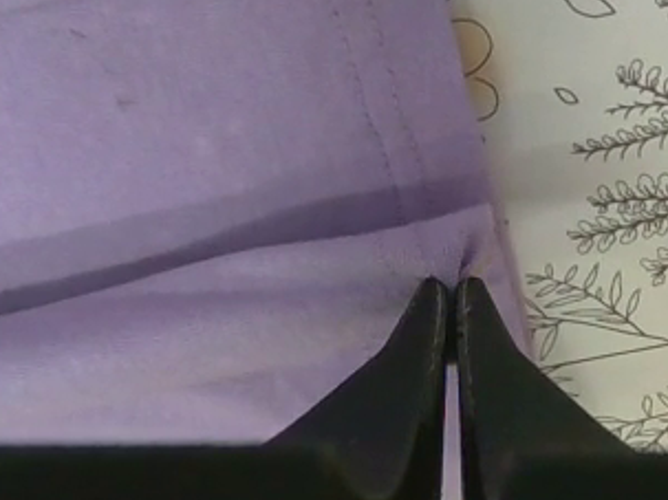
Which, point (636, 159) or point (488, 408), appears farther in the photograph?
point (636, 159)

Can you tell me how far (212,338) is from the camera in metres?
0.189

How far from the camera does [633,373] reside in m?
0.182

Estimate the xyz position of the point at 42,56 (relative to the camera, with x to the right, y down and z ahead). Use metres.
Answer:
(-0.054, -0.036, 0.168)

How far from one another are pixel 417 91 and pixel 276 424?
0.288 feet

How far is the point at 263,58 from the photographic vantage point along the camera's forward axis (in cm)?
15.8

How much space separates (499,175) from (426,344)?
0.062 m

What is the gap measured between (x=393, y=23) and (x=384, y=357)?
0.067 m

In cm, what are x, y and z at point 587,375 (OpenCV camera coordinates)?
(5.5, 2.7, 18.5)

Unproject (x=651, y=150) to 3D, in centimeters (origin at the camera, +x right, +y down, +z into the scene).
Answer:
(5.9, -1.8, 15.4)

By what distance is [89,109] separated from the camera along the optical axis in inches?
6.79

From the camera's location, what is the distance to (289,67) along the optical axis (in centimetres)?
15.8

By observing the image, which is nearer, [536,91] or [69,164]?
[536,91]

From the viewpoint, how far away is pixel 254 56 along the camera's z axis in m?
0.158

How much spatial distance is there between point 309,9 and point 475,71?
3.1cm

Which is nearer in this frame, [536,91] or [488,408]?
[488,408]

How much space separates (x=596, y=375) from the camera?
7.28 inches

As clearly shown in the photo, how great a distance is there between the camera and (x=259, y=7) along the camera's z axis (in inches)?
6.02

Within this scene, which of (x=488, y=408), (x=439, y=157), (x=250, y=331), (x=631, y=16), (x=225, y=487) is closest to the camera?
(x=225, y=487)

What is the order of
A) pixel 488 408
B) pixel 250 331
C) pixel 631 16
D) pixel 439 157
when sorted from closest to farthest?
1. pixel 488 408
2. pixel 631 16
3. pixel 439 157
4. pixel 250 331

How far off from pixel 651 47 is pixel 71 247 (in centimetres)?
12.5

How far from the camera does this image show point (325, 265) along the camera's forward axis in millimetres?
176
